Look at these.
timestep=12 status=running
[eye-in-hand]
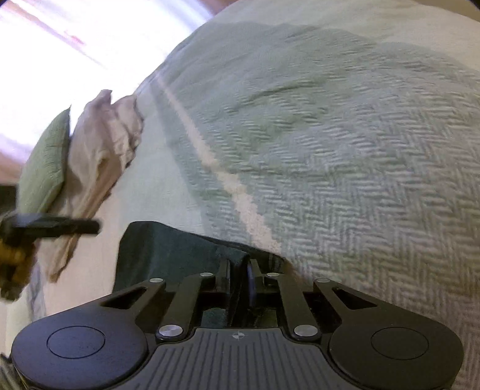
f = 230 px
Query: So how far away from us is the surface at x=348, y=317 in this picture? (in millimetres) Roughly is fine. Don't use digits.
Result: fifty-eight millimetres
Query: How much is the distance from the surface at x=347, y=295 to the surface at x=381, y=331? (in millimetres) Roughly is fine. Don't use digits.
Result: twenty-seven millimetres
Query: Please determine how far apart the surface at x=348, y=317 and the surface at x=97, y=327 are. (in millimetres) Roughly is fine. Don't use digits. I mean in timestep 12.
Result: seventy-six millimetres
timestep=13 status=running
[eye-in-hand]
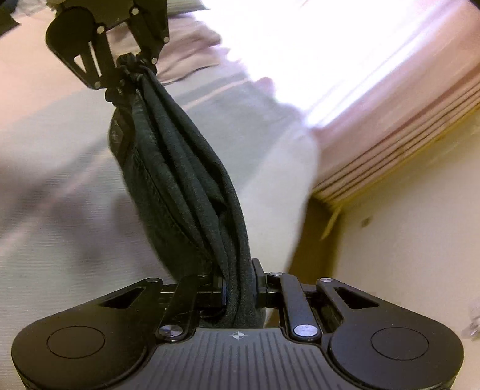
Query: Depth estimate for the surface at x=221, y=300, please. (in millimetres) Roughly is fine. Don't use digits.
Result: eighty-eight millimetres
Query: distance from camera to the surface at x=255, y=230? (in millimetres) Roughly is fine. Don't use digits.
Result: five hundred seventy-two millimetres
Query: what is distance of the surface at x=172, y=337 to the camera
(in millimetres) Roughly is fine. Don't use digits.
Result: fifty-one millimetres
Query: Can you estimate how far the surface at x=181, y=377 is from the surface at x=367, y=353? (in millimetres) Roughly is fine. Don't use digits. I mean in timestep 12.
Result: forty-five millimetres
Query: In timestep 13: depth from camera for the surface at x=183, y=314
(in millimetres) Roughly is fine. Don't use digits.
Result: sixty-two millimetres
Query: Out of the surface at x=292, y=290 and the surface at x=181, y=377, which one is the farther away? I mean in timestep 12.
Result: the surface at x=292, y=290
